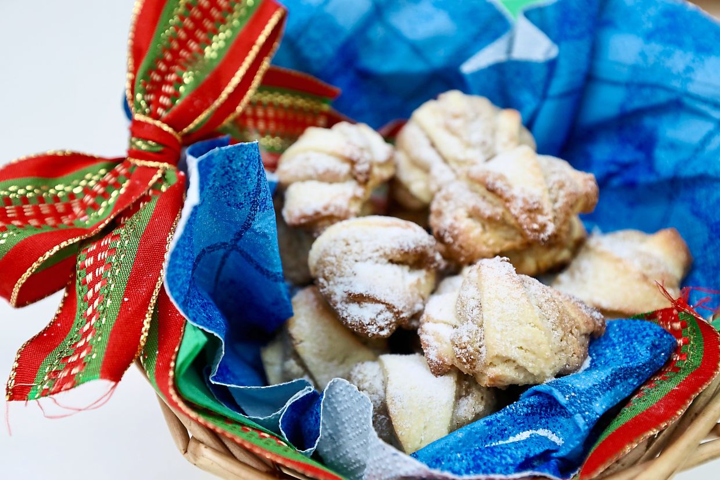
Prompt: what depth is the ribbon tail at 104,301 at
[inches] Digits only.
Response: 12.2

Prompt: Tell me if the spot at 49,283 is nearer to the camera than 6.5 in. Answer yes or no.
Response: no

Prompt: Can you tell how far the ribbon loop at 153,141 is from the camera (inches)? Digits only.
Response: 13.5

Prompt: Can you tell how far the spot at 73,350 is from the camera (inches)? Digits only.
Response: 12.1

